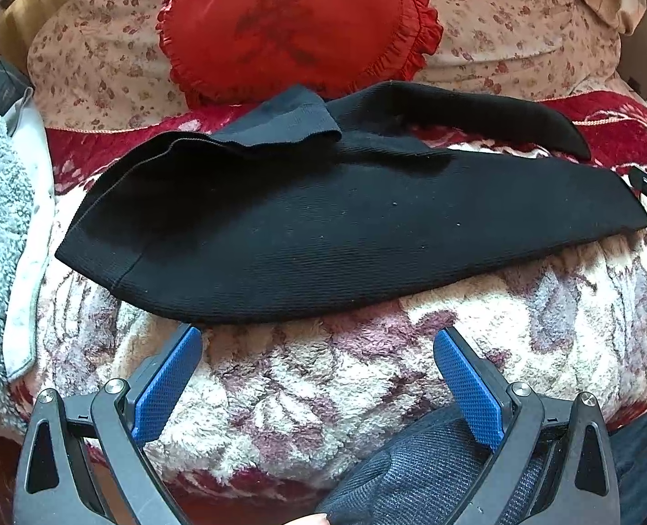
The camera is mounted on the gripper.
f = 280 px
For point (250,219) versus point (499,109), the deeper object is point (499,109).
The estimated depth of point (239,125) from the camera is 9.2 inches.
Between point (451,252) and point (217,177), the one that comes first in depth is point (451,252).
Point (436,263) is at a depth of 6.6 inches.
